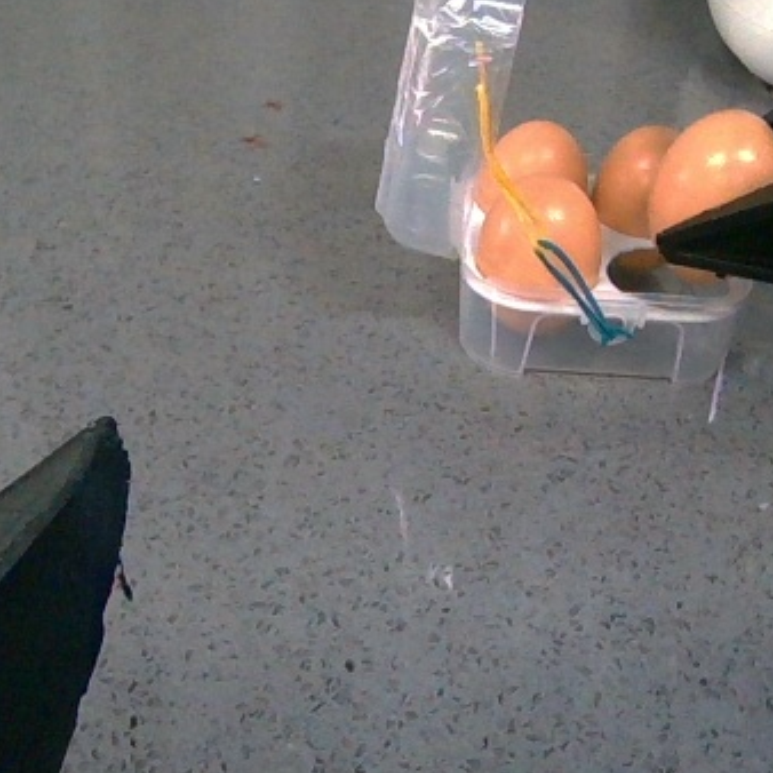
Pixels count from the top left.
Give the along-axis distance from the fingertip plane to the egg @ (630, 168). Use a full sentence.
Answer: The approach-axis offset between the TCP and the egg @ (630, 168) is 9.2 inches.
Is the robot's tool lined up with the egg @ (630, 168), allowing 2 inches of error? Reply YES or NO.
Answer: NO.
